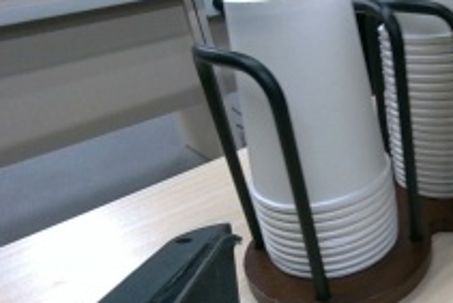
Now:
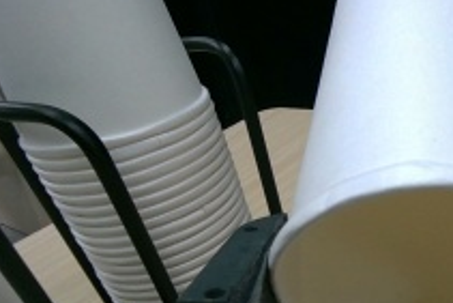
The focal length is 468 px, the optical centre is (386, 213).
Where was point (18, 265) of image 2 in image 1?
[405, 103]
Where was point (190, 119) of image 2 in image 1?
out of view
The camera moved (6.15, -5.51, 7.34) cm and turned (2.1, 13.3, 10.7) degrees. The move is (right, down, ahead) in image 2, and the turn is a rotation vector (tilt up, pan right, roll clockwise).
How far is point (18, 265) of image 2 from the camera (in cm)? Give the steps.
In image 1: (405, 103)
Lens distortion: too large to triangulate
Depth ~ 14.0 cm
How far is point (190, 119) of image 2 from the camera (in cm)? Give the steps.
In image 1: out of view, so can't triangulate
Depth ~ 18.4 cm
